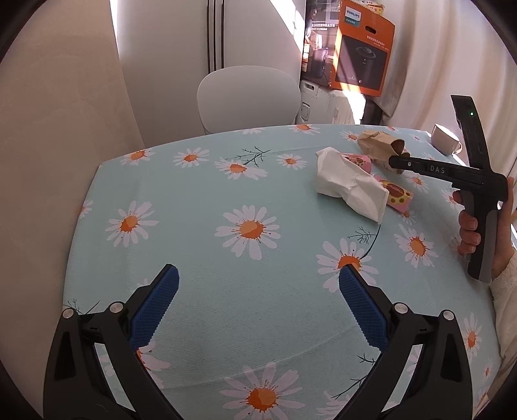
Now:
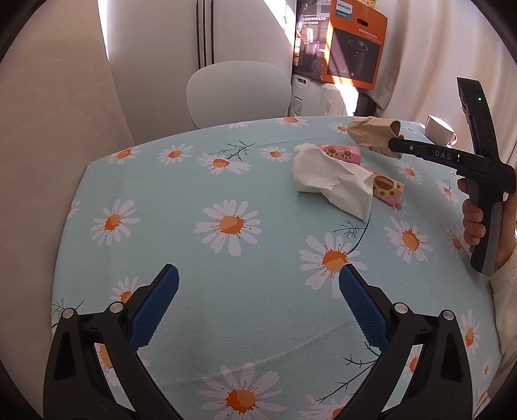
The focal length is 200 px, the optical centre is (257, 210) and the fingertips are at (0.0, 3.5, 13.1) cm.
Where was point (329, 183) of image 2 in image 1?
[348, 184]
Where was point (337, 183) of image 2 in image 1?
[355, 185]
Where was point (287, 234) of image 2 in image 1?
[305, 239]
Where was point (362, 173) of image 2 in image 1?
[375, 179]
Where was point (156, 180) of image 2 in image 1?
[173, 183]
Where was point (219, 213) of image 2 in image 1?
[239, 218]
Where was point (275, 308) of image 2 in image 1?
[294, 310]
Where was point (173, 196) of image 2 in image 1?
[191, 199]
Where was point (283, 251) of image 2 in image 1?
[302, 255]
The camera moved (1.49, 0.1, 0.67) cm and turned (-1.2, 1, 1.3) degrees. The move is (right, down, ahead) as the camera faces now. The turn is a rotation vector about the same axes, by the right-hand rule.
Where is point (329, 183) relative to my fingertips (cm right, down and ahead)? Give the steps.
In image 1: (348, 184)
Lens distortion: too large to triangulate
Depth ~ 19.3 cm
Right of the camera ~ 7.3 cm
Down from the camera ~ -2.8 cm
From the fingertips = (right, down, depth) - fingertips = (7.3, -2.8, 19.3) - (0.0, 3.5, 13.1) = (7.3, -6.3, 6.2) cm
Between the fingers? no
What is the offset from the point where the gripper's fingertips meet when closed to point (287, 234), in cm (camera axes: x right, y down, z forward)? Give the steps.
In image 1: (305, 239)
Lens distortion: small
Without the rotation = (305, 239) rotated by (1.2, -1, -1.3) degrees = (302, 234)
Disparity in x = 302 - 287 = 15 px
Pixels from centre = 302 - 257 = 45 px
Depth = (focal length * move right - pixels from centre * move ahead) / disparity = (200 * 1.49 - 45 * 0.67) / 15 = (298 - 30.15) / 15 = 267.85 / 15 = 17.9 cm
Right of the camera = (x - centre x) * depth / focal length = (287 - 257) * 17.9 / 200 = 2.7 cm
Down from the camera = (y - centre y) * depth / focal length = (234 - 210) * 17.9 / 200 = 2.1 cm
From the fingertips = (right, down, depth) - fingertips = (2.7, 2.1, 17.9) - (0.0, 3.5, 13.1) = (2.7, -1.4, 4.8) cm
Between the fingers? no
